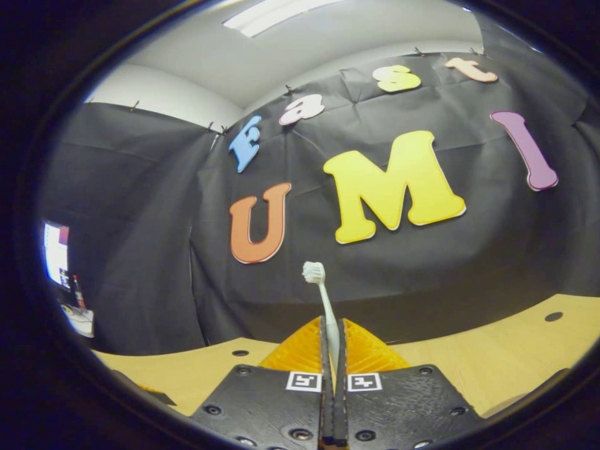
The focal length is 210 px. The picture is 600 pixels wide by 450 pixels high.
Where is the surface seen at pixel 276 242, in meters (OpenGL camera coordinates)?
(-0.080, -0.067, -0.671)

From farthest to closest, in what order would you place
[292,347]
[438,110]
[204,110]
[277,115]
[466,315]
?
[204,110] → [277,115] → [438,110] → [466,315] → [292,347]

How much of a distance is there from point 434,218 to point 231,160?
39.66 inches

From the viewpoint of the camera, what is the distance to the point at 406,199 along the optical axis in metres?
0.458

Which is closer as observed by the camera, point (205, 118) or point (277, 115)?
point (277, 115)

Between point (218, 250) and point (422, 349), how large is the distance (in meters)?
0.879

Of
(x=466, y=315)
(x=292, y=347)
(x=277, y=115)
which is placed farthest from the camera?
(x=277, y=115)

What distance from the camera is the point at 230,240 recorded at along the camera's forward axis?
835 mm

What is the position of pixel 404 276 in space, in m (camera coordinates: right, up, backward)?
(0.245, -0.142, -0.419)

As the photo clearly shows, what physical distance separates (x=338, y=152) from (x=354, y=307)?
545 mm

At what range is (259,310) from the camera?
25.20 inches

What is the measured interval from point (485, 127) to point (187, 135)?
151.4cm

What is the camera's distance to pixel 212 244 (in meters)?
0.900

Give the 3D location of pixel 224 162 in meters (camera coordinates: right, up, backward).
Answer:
(-0.449, 0.405, -1.053)

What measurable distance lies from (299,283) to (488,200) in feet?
1.930

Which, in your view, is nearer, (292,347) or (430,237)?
(292,347)

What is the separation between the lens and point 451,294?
13.56 inches

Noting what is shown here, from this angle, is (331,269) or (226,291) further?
(226,291)

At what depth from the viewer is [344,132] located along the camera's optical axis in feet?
2.056

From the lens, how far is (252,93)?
1.598 metres

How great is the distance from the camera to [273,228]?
2.287 ft

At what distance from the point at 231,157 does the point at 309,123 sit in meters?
0.510

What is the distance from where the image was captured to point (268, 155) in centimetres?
84.1
